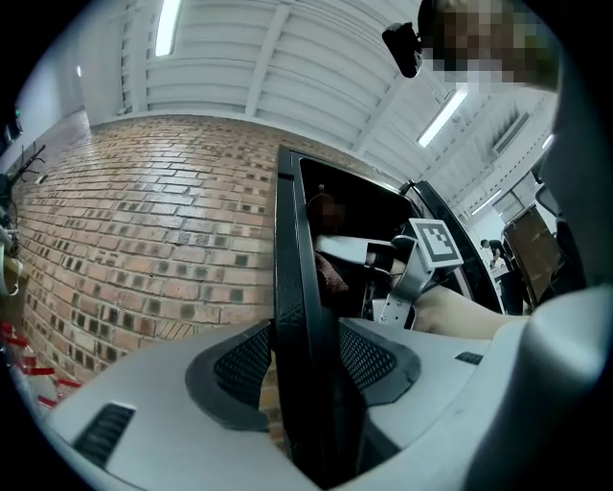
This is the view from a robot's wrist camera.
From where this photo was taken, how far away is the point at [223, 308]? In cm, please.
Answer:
35.8 cm
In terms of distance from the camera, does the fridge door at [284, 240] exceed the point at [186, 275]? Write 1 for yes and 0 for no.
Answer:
0
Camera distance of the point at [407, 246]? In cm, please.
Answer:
14.2 cm
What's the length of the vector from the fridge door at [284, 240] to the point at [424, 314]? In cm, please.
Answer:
16.9 cm
